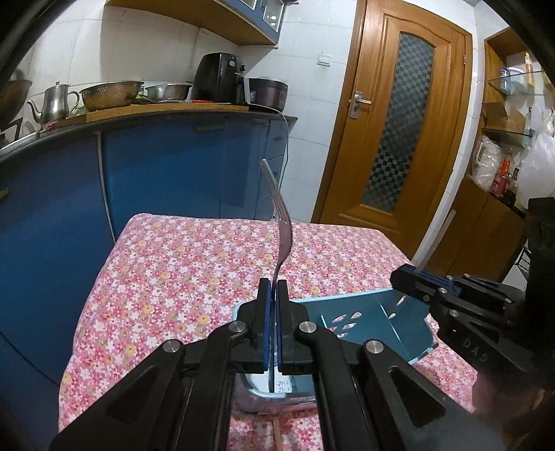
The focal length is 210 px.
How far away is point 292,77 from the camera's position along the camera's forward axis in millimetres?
1150

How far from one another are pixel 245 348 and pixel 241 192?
948mm

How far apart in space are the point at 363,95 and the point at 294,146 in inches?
22.96

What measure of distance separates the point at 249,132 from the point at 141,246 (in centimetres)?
70.1

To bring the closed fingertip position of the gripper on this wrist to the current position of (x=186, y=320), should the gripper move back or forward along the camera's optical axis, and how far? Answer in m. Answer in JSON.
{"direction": "forward", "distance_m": 0.079}

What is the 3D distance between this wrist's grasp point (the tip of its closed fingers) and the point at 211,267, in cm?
18.8

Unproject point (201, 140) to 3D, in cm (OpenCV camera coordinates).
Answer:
(-22.5, -27.2, 56.8)

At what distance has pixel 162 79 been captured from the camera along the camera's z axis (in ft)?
2.46

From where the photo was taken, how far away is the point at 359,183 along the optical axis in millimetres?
1306

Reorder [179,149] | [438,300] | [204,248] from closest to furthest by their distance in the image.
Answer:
[438,300], [204,248], [179,149]

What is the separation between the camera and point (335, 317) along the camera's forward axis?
6.26 inches

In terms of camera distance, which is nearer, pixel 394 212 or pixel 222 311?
pixel 222 311

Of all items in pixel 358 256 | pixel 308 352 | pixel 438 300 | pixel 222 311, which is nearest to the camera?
pixel 308 352

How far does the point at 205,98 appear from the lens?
821 mm

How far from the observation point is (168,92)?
0.63 meters

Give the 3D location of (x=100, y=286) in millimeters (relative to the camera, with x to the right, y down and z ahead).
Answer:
(-234, 72, 205)

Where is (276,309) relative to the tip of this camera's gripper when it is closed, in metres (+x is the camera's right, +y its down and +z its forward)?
(0.000, 0.002, -0.033)

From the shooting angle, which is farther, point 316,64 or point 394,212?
point 394,212

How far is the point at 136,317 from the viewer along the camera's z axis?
7.43 inches

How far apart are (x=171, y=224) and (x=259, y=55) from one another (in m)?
1.44

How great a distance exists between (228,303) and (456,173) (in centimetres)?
157.6

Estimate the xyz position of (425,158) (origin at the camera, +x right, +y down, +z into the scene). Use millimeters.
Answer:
(967, -480, 1083)

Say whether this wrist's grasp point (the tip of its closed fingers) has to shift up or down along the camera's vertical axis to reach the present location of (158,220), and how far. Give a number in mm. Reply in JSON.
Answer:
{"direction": "up", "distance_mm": 55}

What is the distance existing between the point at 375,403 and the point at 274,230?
0.36 meters

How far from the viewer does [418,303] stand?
0.18 meters

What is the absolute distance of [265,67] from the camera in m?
1.16

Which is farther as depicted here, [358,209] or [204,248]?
[358,209]
